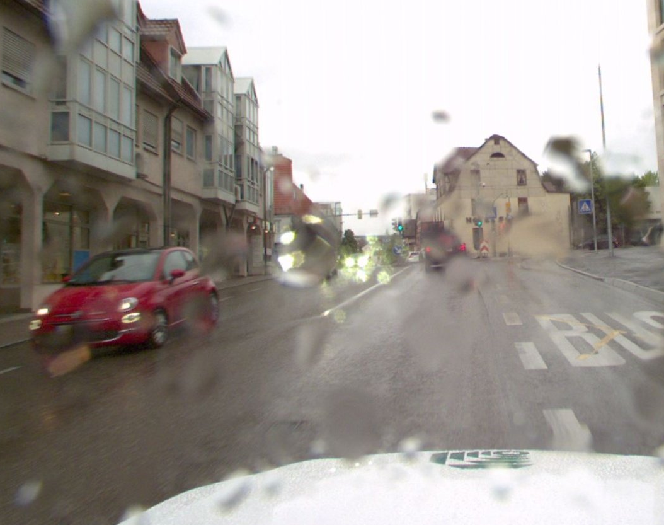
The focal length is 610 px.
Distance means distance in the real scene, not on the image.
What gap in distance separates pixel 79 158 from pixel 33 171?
3.17 feet

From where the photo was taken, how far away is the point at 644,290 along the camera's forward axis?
39.3ft

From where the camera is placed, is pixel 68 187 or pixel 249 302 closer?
pixel 249 302

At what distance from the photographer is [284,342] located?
9092 millimetres

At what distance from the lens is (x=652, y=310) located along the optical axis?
379 inches

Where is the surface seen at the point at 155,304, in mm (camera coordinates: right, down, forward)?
(-2442, 569, 9916)

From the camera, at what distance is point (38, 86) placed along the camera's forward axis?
1594 cm

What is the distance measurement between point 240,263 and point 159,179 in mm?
14489

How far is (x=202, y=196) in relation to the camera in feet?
85.5

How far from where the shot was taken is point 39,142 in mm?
15920

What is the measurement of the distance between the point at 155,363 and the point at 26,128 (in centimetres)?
834

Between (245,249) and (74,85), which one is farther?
(245,249)

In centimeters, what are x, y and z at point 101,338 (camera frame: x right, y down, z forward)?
(-310, 102, 973)

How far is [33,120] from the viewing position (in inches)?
621

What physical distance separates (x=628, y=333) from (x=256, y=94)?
26854mm

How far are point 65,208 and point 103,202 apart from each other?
13.3ft

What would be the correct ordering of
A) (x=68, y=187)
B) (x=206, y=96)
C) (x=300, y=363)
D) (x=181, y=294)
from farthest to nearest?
(x=206, y=96)
(x=68, y=187)
(x=181, y=294)
(x=300, y=363)

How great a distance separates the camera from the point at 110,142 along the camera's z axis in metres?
17.9

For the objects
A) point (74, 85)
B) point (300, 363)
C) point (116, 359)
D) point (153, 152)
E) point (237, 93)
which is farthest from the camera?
point (237, 93)

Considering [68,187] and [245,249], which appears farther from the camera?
[245,249]

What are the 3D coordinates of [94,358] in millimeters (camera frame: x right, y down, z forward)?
(-3138, 1287, 9637)

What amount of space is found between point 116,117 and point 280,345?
11746mm

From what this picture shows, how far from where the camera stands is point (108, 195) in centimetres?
1920
